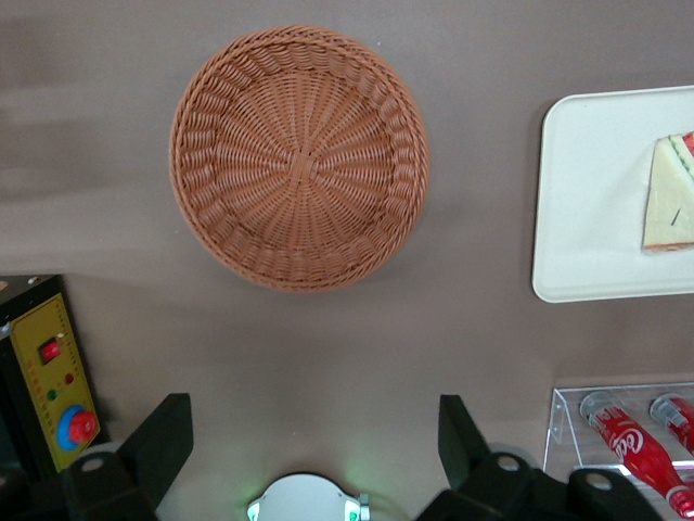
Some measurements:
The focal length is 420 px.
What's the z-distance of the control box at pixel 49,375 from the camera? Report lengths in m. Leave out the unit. 0.543
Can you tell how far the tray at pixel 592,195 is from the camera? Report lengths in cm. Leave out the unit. 53.4
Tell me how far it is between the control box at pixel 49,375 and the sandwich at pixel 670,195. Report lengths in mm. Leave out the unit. 806
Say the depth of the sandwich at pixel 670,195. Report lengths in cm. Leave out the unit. 49.7
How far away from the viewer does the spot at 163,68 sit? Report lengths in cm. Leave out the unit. 48.8
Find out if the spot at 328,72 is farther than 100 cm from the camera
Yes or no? No.
